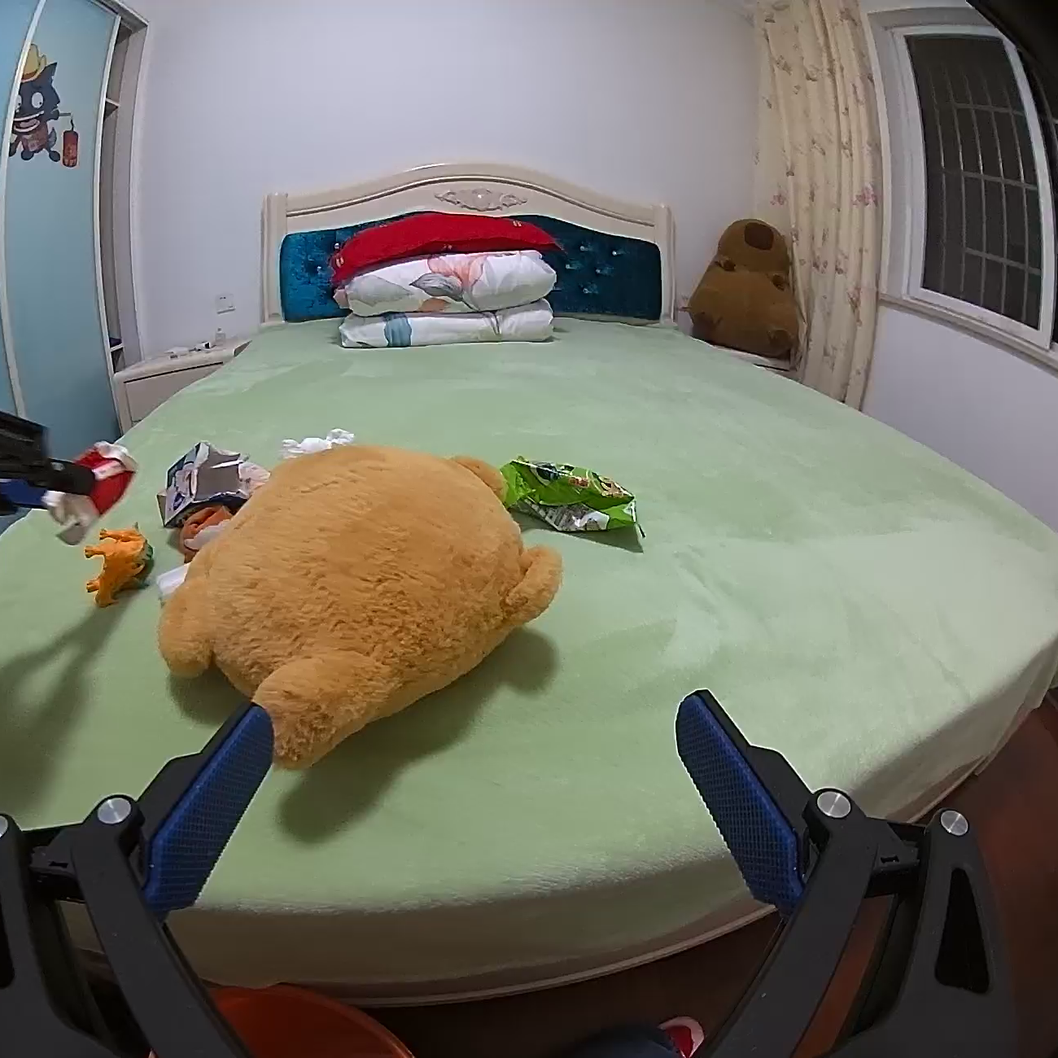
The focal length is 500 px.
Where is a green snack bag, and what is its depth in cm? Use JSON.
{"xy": [573, 497], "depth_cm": 39.1}
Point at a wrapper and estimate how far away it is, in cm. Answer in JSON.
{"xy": [97, 489], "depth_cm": 24.9}
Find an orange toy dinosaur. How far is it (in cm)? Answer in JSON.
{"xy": [119, 564], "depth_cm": 31.2}
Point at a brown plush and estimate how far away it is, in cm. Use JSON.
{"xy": [748, 290], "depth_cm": 173.2}
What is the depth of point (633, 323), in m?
1.946
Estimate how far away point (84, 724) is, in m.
0.213
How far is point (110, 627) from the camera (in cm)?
28.1
